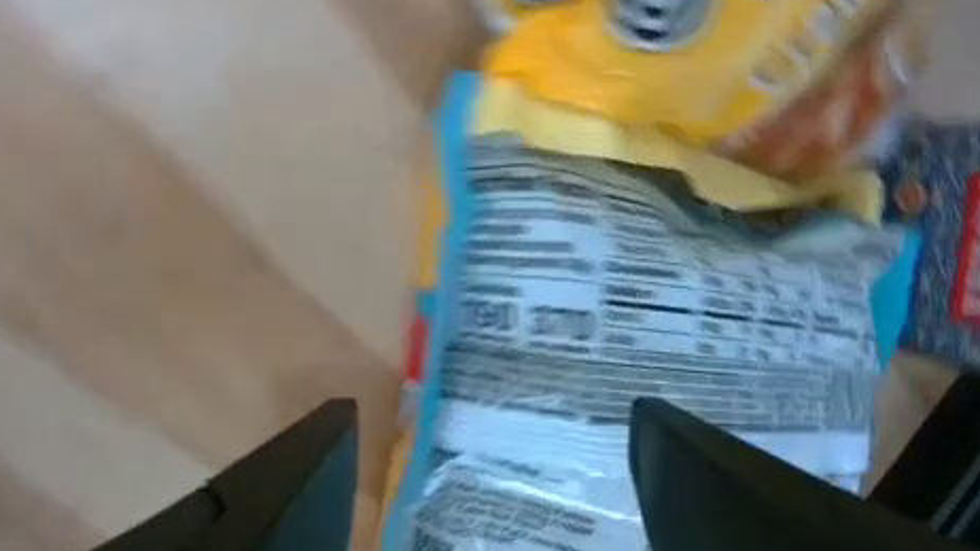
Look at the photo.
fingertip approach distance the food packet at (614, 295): 2.4 centimetres
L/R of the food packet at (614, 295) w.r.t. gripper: Right
